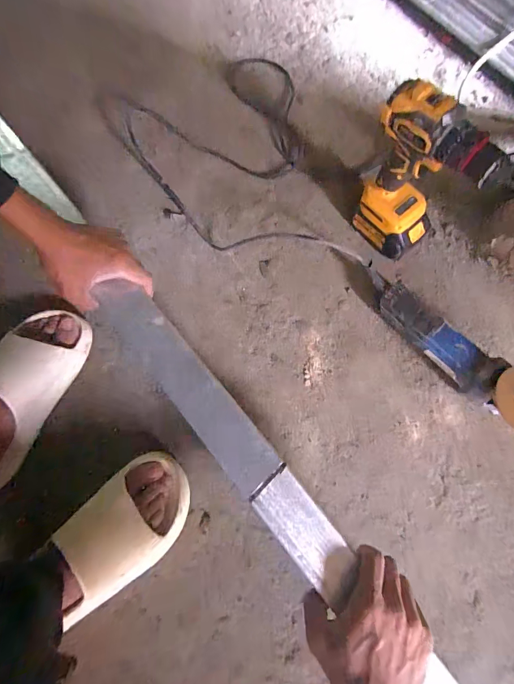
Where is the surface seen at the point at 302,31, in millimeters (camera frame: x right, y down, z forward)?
(94, -639, 671)

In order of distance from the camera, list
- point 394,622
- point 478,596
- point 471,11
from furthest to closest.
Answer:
1. point 471,11
2. point 478,596
3. point 394,622

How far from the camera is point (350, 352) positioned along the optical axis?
54.7cm

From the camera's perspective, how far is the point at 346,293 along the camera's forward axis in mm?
564

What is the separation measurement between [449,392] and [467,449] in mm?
80

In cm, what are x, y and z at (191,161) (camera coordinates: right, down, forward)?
(-11.9, -34.4, 65.4)

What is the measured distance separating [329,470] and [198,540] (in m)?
0.20

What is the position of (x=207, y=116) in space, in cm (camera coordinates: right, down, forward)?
(-9.5, -45.4, 68.2)

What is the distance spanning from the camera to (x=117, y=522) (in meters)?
0.48

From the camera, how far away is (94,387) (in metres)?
0.56

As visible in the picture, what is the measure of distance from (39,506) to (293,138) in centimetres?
69.8

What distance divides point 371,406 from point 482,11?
724 millimetres

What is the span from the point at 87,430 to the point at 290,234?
42.4 centimetres

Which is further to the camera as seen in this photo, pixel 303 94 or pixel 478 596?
pixel 303 94

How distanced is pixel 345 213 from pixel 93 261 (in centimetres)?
39.7

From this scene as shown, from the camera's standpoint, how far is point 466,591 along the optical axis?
1.535ft

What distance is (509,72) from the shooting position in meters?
0.56

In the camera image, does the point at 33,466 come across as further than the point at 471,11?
No

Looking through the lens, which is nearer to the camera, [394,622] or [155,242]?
[394,622]

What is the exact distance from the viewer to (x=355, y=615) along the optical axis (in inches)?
13.03

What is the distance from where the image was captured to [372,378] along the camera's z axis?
1.759 feet

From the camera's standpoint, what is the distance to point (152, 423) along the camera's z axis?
21.71 inches

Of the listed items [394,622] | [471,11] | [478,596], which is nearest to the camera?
[394,622]
